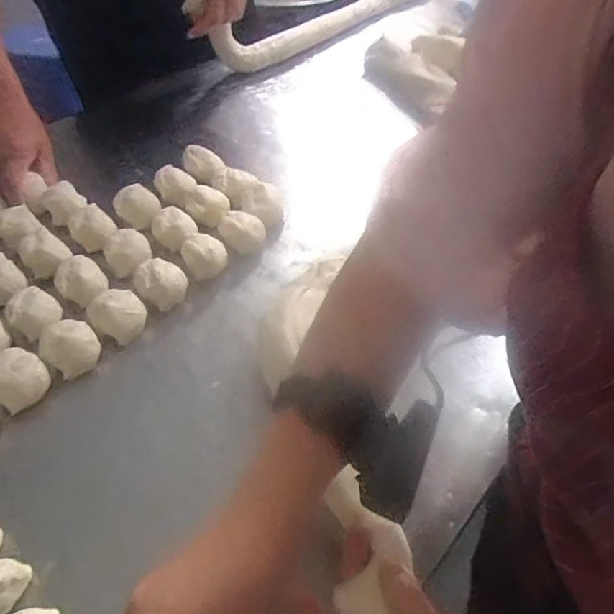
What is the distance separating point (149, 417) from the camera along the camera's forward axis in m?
0.480

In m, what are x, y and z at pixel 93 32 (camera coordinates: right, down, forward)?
(-0.310, -0.398, 0.776)

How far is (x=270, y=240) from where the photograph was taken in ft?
2.079

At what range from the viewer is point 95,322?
511 mm

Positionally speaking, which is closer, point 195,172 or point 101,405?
point 101,405

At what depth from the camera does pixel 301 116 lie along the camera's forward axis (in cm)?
108.7

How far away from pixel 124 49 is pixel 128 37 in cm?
3.5

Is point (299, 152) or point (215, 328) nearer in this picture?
point (215, 328)

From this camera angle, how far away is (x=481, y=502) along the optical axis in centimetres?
41.5

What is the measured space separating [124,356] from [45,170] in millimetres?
300

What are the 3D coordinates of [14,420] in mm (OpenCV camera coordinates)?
(-254, 98, 463)

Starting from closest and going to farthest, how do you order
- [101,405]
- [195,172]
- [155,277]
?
[101,405], [155,277], [195,172]

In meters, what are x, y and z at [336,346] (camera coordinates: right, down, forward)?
(0.018, 0.025, 0.330)

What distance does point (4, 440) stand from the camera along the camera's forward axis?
1.471ft

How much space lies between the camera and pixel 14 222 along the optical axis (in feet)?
1.921

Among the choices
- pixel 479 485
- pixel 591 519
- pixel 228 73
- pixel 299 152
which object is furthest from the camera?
pixel 299 152

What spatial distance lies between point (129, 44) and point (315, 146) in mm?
436

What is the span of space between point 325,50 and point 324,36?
0.029m

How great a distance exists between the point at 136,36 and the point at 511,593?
2.830ft

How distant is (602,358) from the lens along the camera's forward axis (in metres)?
0.209

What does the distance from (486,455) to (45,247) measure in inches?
19.13

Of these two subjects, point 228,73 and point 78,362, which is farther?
point 228,73

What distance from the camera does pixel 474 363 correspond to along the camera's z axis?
50.4 centimetres
